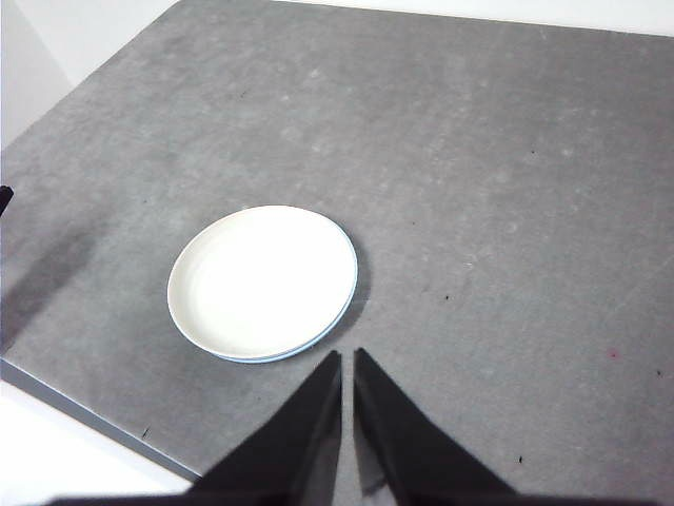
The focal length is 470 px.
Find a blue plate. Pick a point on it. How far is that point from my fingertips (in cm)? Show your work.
Where the fingertips would meet: pixel (349, 365), depth ≈ 12.3 cm
Blue plate: pixel (337, 314), depth ≈ 48.7 cm
Forward = object depth - fingertip depth = 48.7 - 12.3 = 36.4 cm
Right of the fingertips ≈ -0.9 cm
Down from the fingertips ≈ 3.5 cm
Total distance = sqrt(forward^2 + right^2 + down^2) = sqrt(36.4^2 + (-0.9)^2 + 3.5^2) = 36.6 cm
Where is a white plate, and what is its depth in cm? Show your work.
Position in the image: (261, 279)
Opposite edges: (167, 284), (356, 284)
Size in pixels = 356 - 167 = 189 px
Real size ≈ 21.6 cm
Distance = focal length * real size / size in pixels = 470 * 21.6 / 189 = 53.7 cm
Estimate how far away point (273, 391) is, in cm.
47.0
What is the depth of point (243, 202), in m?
0.629
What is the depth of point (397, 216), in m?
0.574
